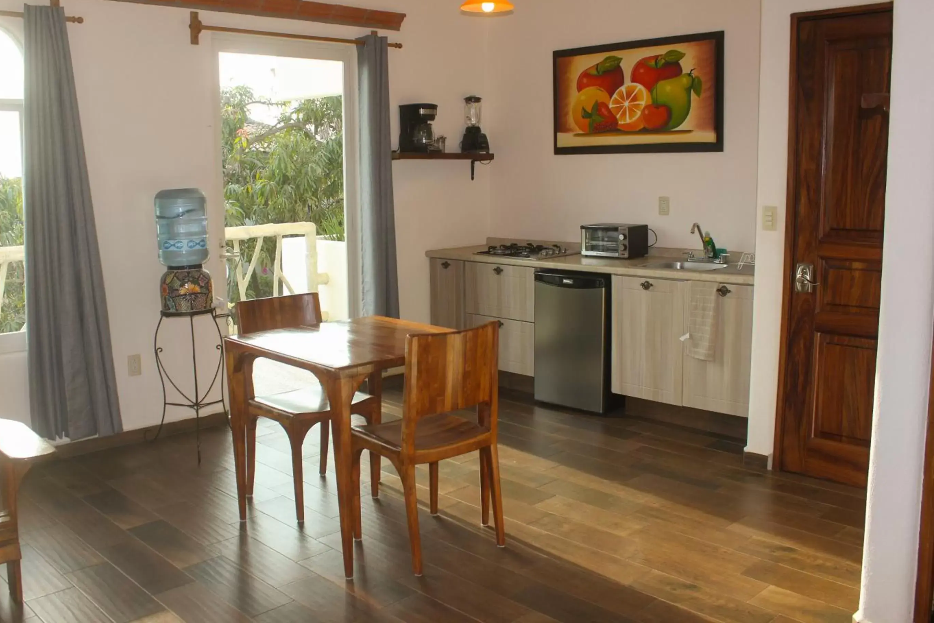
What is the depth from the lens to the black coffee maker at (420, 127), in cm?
563.3
